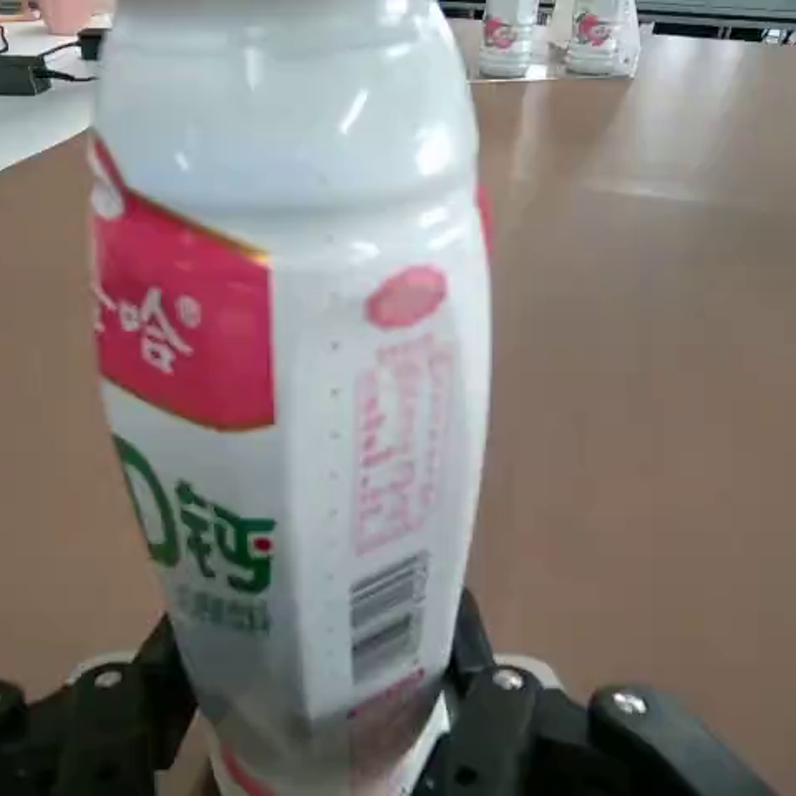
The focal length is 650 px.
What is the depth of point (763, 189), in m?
0.514
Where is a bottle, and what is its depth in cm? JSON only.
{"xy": [291, 274], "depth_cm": 6.6}
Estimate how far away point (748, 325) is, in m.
0.351
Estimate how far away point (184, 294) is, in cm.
6.8
